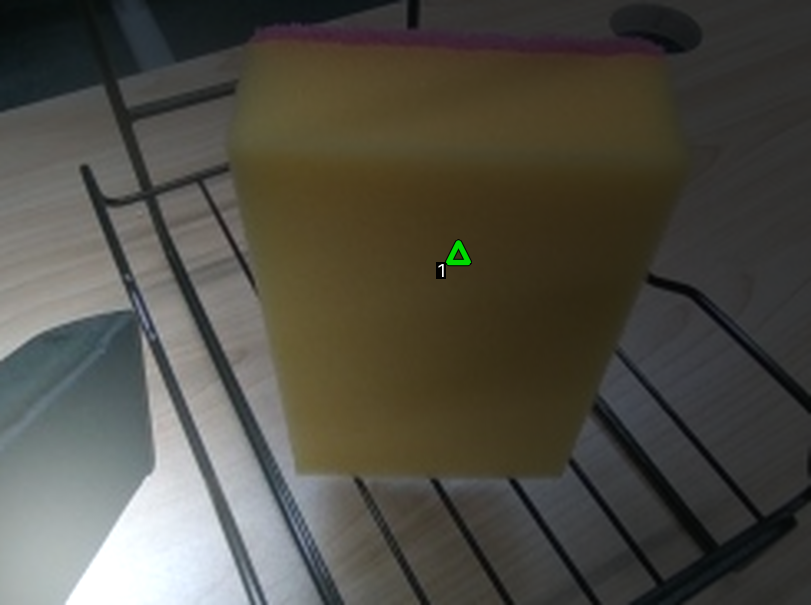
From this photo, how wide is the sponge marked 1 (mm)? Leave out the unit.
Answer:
66
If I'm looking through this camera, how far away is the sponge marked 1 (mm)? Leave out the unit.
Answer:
118
